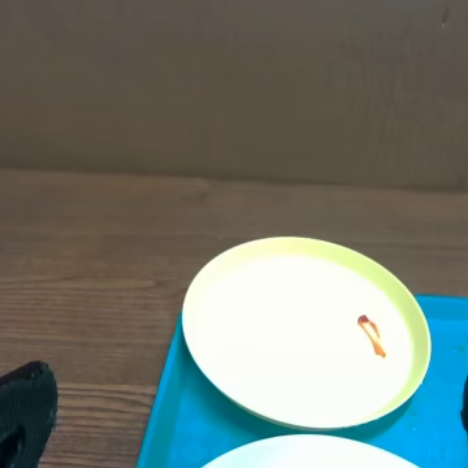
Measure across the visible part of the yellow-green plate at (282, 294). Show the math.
Real size ≈ 18.1 cm
Edges: (185, 334), (428, 334)
Apparent size = 428 - 185 = 243 px
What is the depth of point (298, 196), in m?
0.569
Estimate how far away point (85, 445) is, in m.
0.251
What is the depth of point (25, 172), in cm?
58.2
